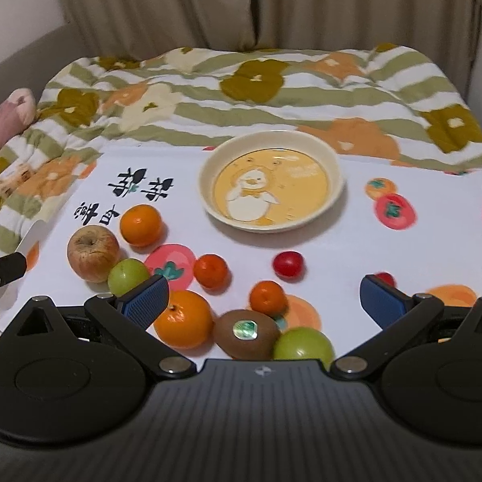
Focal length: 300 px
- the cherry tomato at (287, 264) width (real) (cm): 3.7
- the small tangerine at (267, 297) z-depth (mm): 284
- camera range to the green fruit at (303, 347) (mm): 230
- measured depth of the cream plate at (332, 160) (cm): 41.0
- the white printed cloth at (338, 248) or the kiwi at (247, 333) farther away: white printed cloth
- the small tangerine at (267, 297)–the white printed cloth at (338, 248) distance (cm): 11.1
